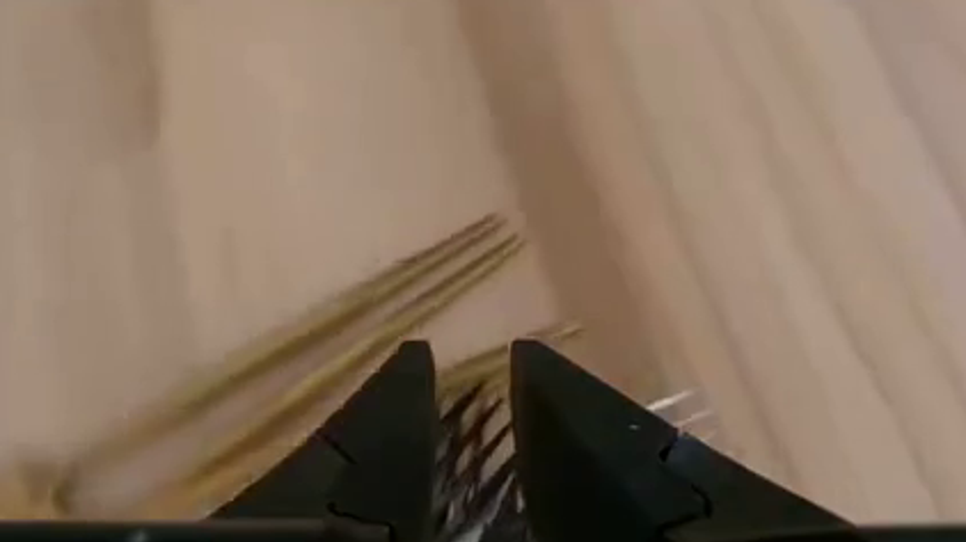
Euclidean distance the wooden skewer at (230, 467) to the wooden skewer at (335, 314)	2 in
